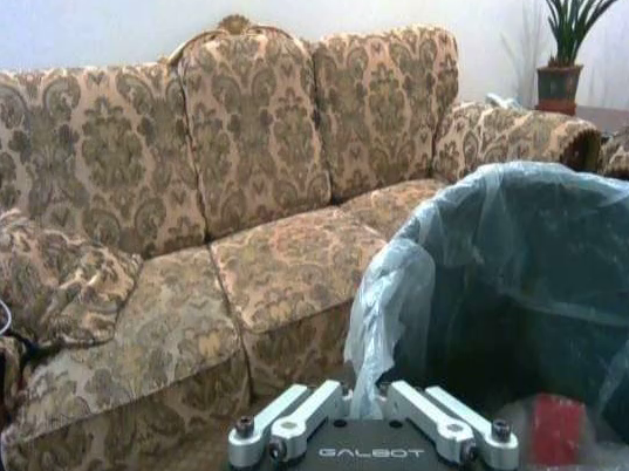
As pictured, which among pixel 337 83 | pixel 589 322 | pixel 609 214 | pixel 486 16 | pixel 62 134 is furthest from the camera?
pixel 486 16

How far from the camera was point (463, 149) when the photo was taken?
1.703 m

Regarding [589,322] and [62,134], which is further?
[62,134]

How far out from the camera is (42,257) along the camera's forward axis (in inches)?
41.85

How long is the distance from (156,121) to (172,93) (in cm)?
10.2

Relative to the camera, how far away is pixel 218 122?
4.944 feet

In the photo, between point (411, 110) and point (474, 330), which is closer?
point (474, 330)

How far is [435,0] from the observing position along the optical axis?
212.4 centimetres

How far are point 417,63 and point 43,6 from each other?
1.505 meters

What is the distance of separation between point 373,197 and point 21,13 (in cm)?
141.4

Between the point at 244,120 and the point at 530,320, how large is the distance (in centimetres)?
139.1

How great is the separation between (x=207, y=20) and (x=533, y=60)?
6.936ft

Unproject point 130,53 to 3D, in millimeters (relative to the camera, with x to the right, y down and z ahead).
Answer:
(-751, -559, 1626)

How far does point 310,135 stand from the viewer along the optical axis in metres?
1.644

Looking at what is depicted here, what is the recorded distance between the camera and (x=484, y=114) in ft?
5.533

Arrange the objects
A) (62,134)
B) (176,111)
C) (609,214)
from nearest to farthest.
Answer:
(609,214), (62,134), (176,111)

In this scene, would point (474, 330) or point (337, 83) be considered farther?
point (337, 83)

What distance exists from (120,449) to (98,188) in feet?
2.385

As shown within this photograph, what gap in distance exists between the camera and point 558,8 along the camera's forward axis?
219.3cm

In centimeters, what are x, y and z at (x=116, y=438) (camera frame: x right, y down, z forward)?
(-46.3, 35.8, 91.2)

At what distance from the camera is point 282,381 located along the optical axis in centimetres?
105.6

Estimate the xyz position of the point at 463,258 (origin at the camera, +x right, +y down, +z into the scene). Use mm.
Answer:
(101, 11, 252)

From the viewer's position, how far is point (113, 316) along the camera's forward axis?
3.531ft
